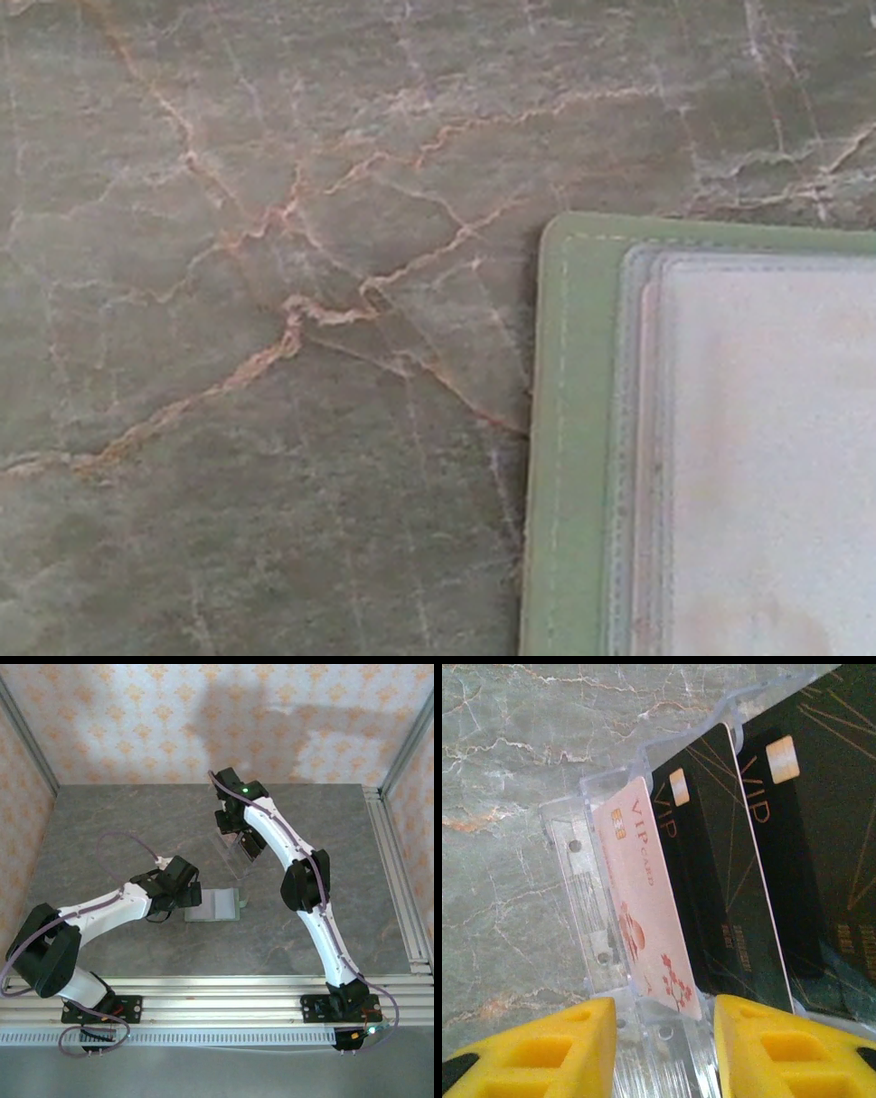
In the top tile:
distance from fingertips to the card holder at <570, 522> (millimetres): 68
